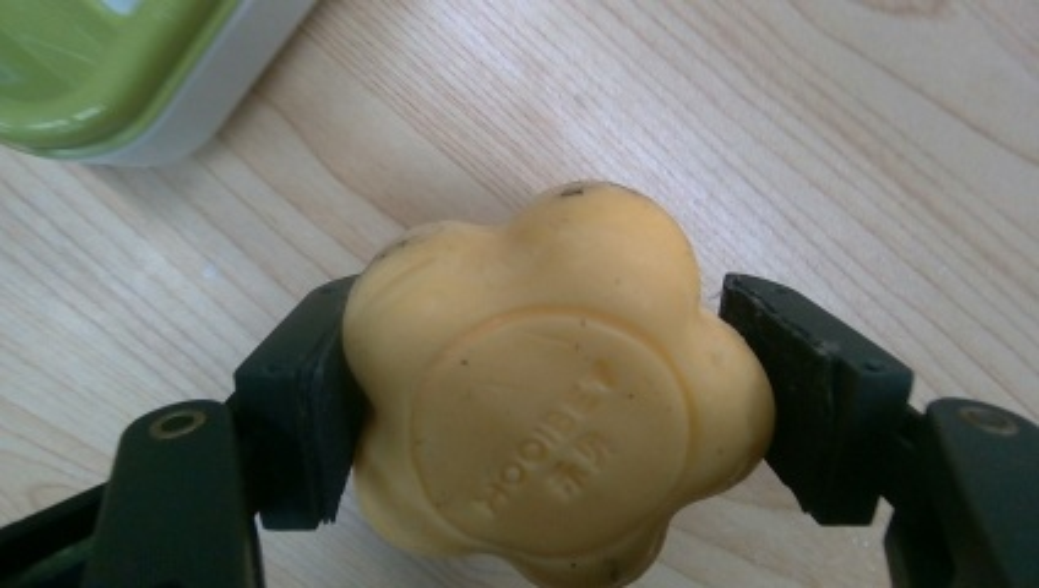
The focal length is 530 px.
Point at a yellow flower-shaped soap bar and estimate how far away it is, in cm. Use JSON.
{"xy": [572, 395], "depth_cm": 6.2}
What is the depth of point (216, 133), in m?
0.119
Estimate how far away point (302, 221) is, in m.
0.121
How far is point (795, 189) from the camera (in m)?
0.118
